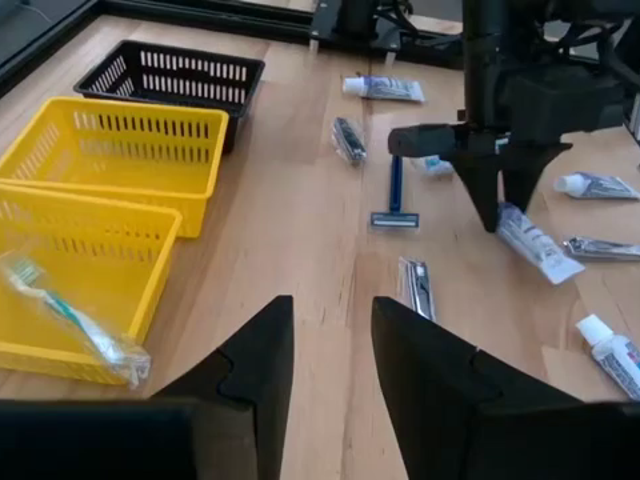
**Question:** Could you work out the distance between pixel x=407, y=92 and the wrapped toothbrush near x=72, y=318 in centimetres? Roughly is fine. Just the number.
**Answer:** 45

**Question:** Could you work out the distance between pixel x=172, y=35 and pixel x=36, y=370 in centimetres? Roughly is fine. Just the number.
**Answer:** 50

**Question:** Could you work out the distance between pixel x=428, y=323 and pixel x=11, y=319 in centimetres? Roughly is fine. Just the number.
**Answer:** 29

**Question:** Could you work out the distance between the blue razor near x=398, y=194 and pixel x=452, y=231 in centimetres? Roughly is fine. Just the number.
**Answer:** 6

